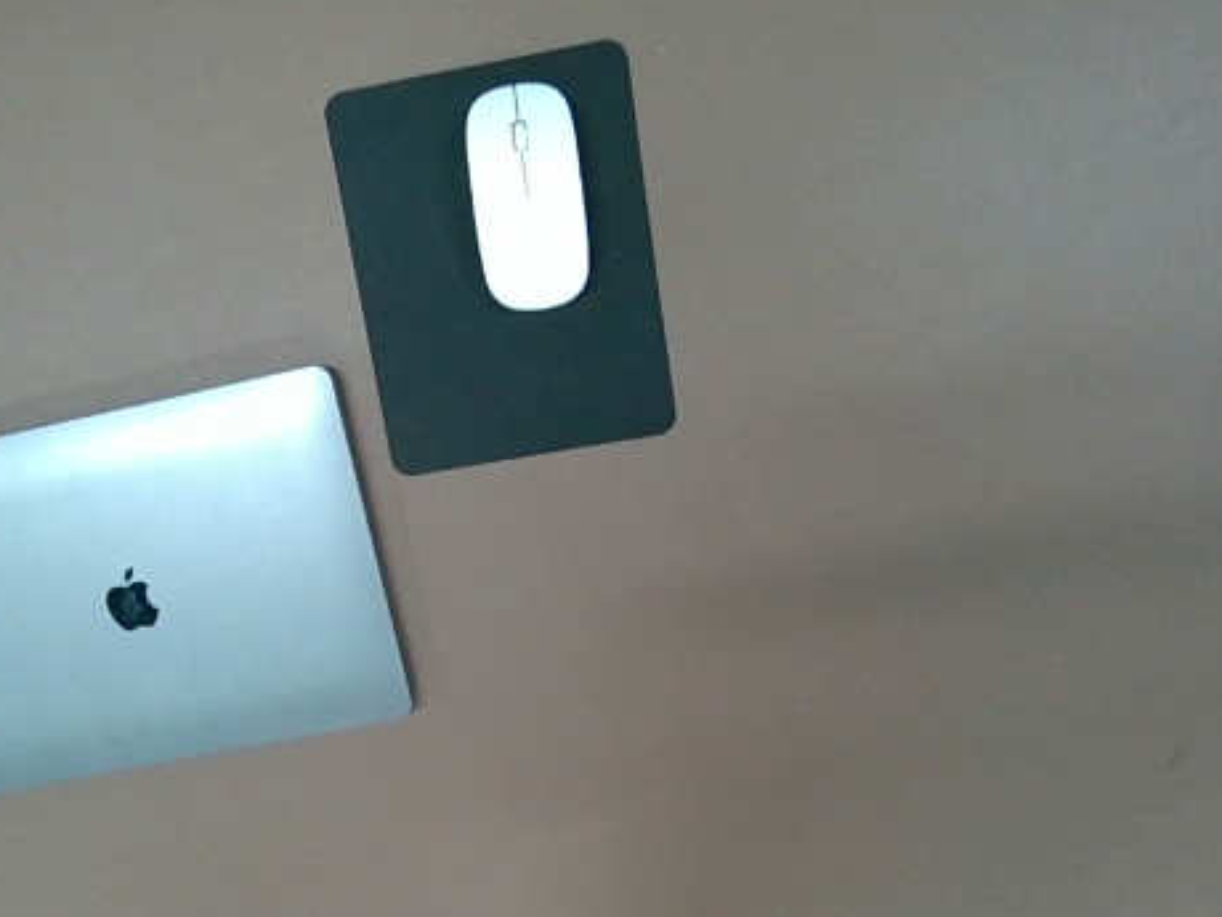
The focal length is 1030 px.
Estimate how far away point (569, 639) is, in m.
0.617
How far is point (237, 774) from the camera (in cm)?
64.6
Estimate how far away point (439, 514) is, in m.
0.602
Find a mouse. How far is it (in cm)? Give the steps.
Location: (519, 134)
Edge pixels: (514, 83), (540, 310)
Span in pixels = √((540 - 514)² + (310 - 83)²) = 228 px
Real span ≈ 11.4 cm
Depth = focal length × real span / span in pixels = 1030 × 11.4 / 228 = 51.5 cm
